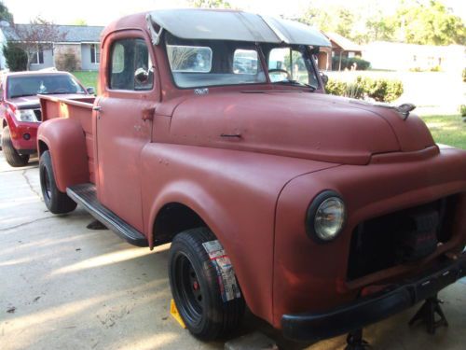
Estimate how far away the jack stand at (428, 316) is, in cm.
306.8
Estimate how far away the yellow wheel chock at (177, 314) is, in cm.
329.6
